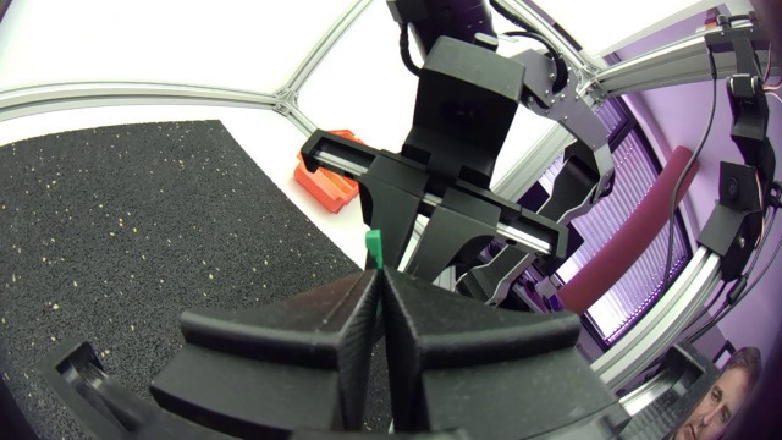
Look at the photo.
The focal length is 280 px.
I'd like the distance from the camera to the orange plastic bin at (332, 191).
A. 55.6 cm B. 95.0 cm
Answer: A. 55.6 cm
